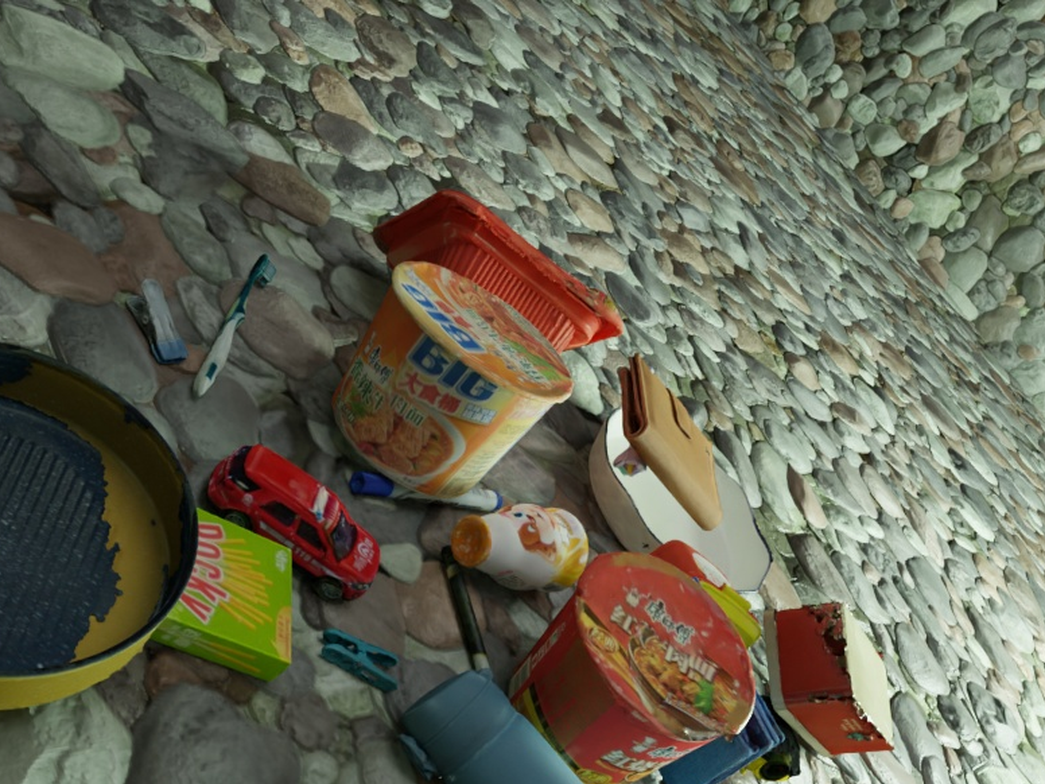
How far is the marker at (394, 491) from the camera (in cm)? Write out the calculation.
Edges: (347, 483), (505, 501)
True size parallel to the image plane ≈ 11.5 cm
Apparent size = √((505 − 347)² + (501 − 483)²) = 159 px
Focal length ≈ 1240 px
Distance = focal length × true size / apparent size = 1240 × 11.5 / 159 = 89.7 cm
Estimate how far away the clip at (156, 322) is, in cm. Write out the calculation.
Edges: (141, 282), (184, 361)
True size parallel to the image plane ≈ 5.9 cm
Apparent size = √((184 − 141)² + (361 − 282)²) = 90 px
Distance = focal length × true size / apparent size = 1240 × 5.9 / 90 = 81.3 cm
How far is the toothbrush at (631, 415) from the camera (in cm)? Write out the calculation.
Edges: (632, 357), (632, 473)
True size parallel to the image plane ≈ 10.3 cm
Apparent size = 473 − 357 = 116 px
Distance = focal length × true size / apparent size = 1240 × 10.3 / 116 = 110.1 cm
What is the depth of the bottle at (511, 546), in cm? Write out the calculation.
Edges: (448, 547), (589, 546)
True size parallel to the image plane ≈ 10.0 cm
Apparent size = √((589 − 448)² + (547 − 546)²) = 141 px
Distance = focal length × true size / apparent size = 1240 × 10.0 / 141 = 87.9 cm
